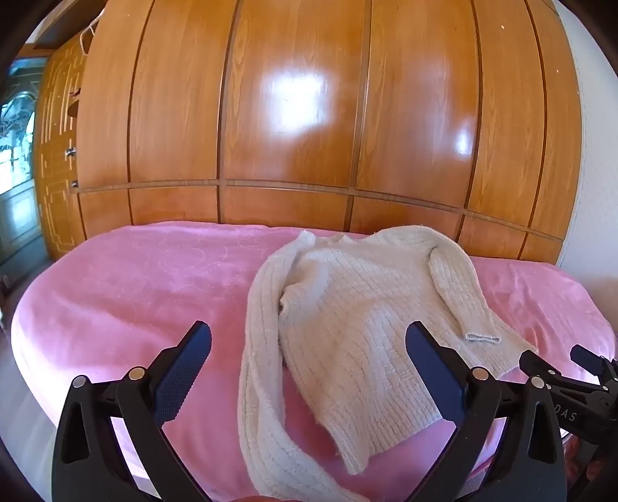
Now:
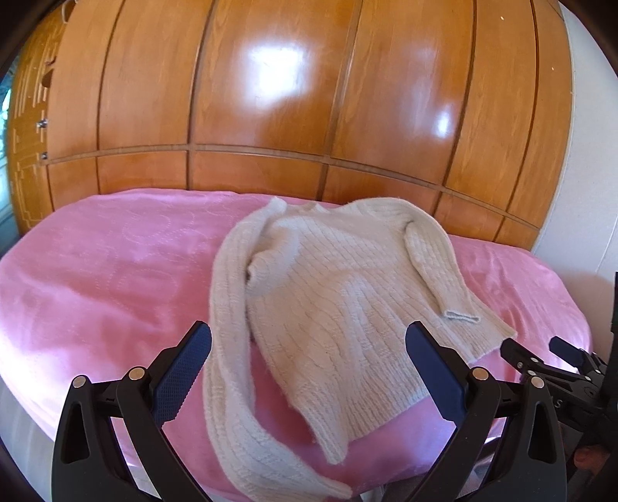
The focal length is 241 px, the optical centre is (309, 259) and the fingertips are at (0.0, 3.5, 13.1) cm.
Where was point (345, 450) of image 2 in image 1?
[365, 463]
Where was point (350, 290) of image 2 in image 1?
[375, 318]
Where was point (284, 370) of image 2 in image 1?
[313, 392]
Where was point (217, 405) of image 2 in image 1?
[250, 421]
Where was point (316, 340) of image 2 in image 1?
[342, 365]
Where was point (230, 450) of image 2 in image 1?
[260, 461]
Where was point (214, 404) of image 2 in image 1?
[247, 420]
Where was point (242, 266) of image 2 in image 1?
[275, 298]
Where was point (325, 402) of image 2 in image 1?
[348, 419]
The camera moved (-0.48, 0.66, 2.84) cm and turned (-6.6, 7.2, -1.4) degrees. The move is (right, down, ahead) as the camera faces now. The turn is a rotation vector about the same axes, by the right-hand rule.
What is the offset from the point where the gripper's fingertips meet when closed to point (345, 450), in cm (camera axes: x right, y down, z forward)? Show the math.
In image 1: (365, 463)
Lens distortion: too large to triangulate
Estimated depth ≈ 15.6 cm
Right of the camera ≈ 3.1 cm
Down from the camera ≈ 16.4 cm
From the fingertips = (right, down, depth) − fingertips = (3.1, 16.4, 15.6) − (0.0, 3.5, 13.1) = (3.1, 12.9, 2.5) cm
If I closed now, would that point be between the fingertips? no
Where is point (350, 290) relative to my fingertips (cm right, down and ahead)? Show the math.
In image 1: (375, 318)
Lens distortion: small
Corrected for the turn = (375, 318) rotated by (6.6, -7.2, 1.4) degrees = (341, 289)
Parallax in x = 341 − 350 = -9 px, too small to triangulate
Estimated depth ≈ 35.2 cm
Right of the camera = (x − centre x) × depth ÷ focal length = (350 − 309) × 35.2 ÷ 241 = 6.0 cm
Down from the camera = (y − centre y) × depth ÷ focal length = (290 − 259) × 35.2 ÷ 241 = 4.5 cm
From the fingertips = (right, down, depth) − fingertips = (6.0, 4.5, 35.2) − (0.0, 3.5, 13.1) = (6.0, 1.0, 22.1) cm
If I closed now, would that point be between the fingertips? no
